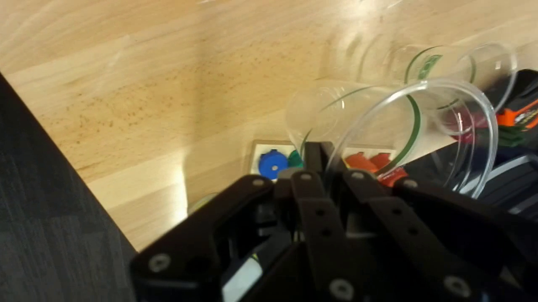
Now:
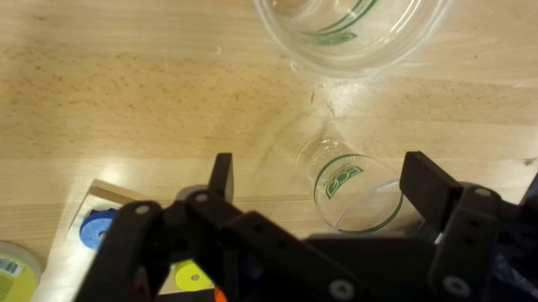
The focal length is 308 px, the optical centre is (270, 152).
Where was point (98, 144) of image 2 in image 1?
[251, 110]
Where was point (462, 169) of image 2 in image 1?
[518, 28]
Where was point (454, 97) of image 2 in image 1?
out of view
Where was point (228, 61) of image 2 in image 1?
[317, 18]
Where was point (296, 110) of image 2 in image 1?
[372, 34]
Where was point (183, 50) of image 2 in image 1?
[287, 23]
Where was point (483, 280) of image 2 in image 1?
on the gripper
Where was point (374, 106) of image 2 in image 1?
[429, 7]
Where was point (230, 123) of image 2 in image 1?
[329, 62]
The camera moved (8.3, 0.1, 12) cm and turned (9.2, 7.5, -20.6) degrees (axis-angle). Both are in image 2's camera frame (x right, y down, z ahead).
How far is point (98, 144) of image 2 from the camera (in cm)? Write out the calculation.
In image 1: (251, 110)
Lens distortion: small
With the camera's turn undone = (251, 110) rotated by (-9.2, -7.5, 20.6) degrees = (219, 147)
Shift in x = 219 − 98 = 121 px
Pixels from centre = 219 − 270 = -51 px
Depth = (focal length × move right − pixels from centre × move ahead) / shift = (308 × 8.3 − (-51) × 12) / 121 = (2556.4 − (-612)) / 121 = 3168.4 / 121 = 26.2 cm
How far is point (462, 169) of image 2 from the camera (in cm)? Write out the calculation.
In image 1: (518, 28)
Lens distortion: small
With the camera's turn undone = (518, 28) rotated by (-9.2, -7.5, 20.6) degrees = (468, 166)
Shift in x = 468 − 462 = 6 px, too small to triangulate
Depth ≈ 38.0 cm
